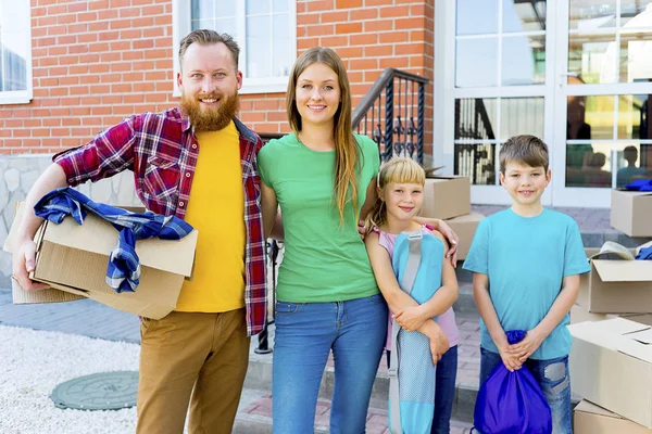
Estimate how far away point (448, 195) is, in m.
4.344
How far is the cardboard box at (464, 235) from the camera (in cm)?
428.9
